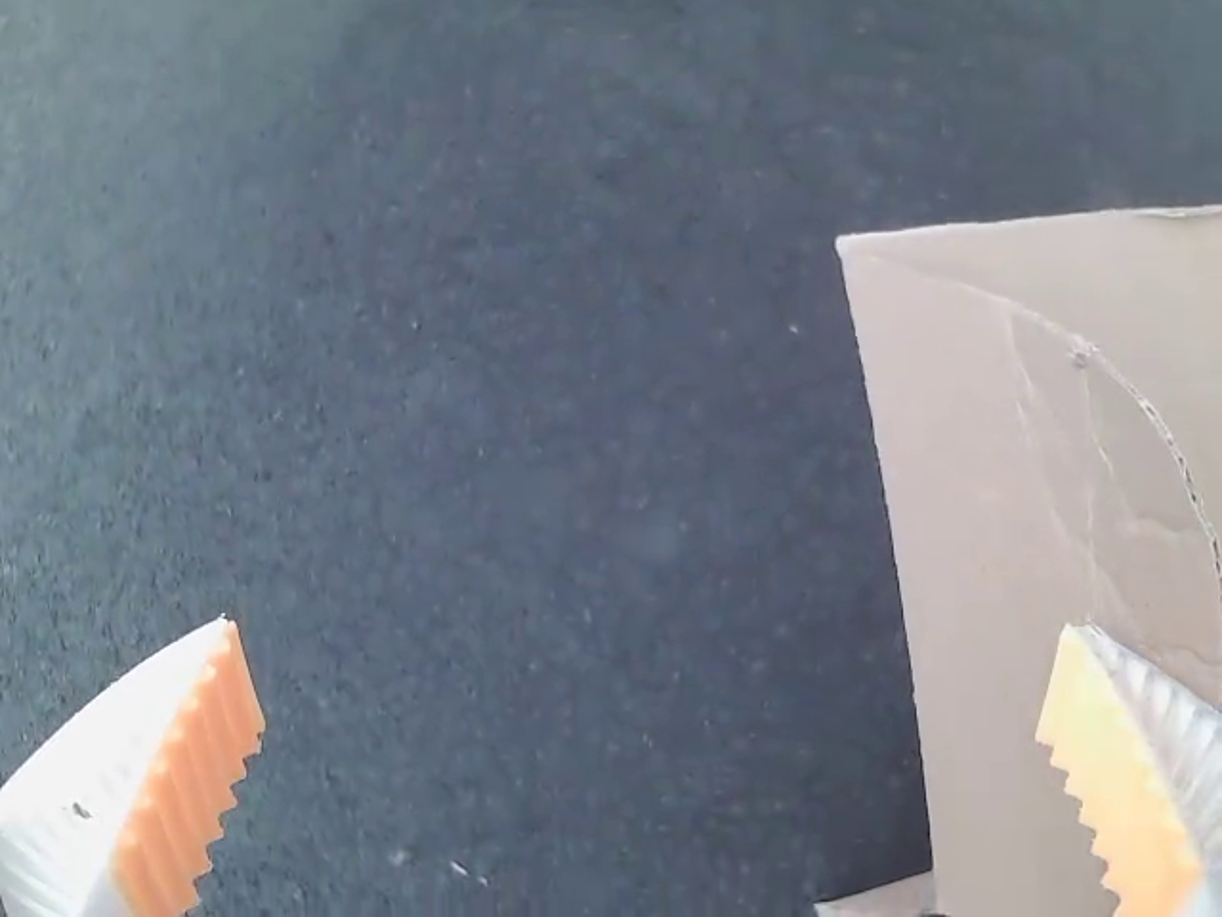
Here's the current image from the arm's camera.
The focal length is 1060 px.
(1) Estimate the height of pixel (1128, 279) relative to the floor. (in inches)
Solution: 4.7
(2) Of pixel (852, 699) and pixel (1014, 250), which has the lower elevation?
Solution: pixel (852, 699)
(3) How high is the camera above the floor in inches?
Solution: 11.1
